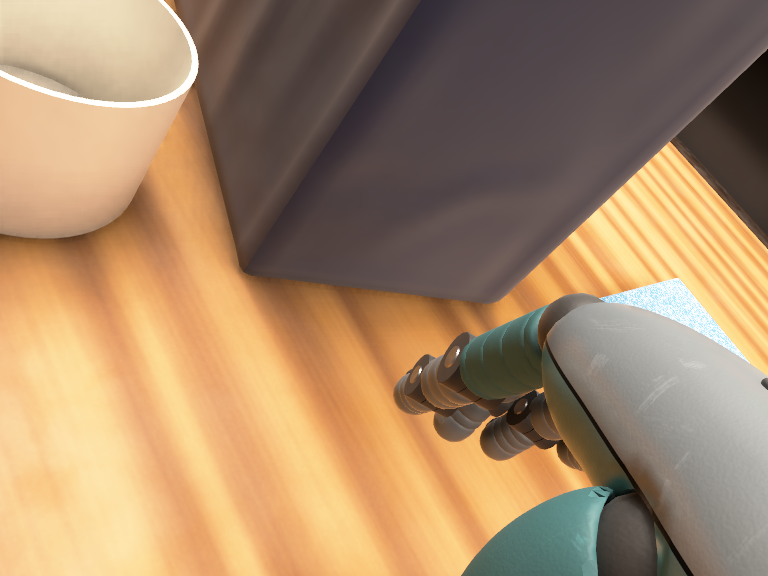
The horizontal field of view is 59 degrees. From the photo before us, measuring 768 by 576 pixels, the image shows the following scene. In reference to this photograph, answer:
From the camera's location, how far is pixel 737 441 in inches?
3.43

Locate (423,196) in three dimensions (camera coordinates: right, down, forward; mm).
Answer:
(19, -45, 335)

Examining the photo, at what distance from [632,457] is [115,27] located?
313mm

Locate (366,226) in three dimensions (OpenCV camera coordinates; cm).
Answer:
(-0.9, -3.0, 33.7)

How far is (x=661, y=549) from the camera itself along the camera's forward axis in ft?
0.28

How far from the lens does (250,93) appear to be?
35.3cm

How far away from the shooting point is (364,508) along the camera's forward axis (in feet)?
0.96

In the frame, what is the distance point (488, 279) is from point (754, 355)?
0.37m

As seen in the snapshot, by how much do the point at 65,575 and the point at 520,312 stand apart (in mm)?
322

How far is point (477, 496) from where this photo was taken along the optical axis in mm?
334

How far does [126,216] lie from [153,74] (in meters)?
0.07

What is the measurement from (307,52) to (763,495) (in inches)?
10.95

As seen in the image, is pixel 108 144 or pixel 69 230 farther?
pixel 69 230

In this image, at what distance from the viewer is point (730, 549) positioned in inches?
3.01

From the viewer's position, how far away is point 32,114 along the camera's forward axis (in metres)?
0.24

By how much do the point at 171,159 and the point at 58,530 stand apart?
206 millimetres

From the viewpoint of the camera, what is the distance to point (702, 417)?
0.09m

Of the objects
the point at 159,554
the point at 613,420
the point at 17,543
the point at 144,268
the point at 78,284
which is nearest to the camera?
the point at 613,420

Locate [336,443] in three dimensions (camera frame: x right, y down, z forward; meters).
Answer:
(-0.021, 0.070, 0.307)

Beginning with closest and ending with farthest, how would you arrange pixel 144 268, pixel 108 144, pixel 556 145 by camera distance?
pixel 108 144
pixel 144 268
pixel 556 145

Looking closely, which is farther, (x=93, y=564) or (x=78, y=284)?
(x=78, y=284)

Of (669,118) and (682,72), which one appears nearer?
(682,72)

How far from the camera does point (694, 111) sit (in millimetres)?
344
